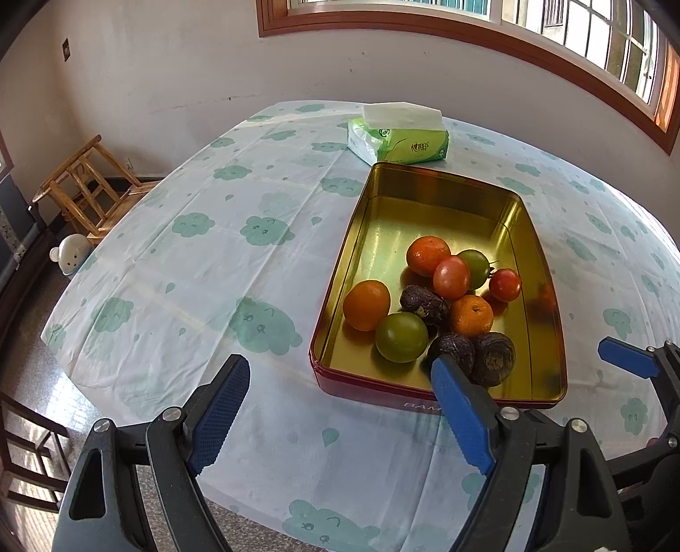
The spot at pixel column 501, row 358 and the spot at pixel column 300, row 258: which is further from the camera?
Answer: The spot at pixel column 300, row 258.
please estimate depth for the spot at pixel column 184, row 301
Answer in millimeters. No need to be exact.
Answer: 233 mm.
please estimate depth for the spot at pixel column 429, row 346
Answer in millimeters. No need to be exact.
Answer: 199 mm.
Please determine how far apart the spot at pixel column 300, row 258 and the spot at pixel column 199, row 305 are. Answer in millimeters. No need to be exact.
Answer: 108 mm.
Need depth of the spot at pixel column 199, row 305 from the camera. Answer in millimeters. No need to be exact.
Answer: 229 mm.
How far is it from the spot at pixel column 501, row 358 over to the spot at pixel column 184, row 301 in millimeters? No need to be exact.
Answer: 278 mm.
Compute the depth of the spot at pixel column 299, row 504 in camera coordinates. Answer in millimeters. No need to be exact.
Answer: 130 mm.
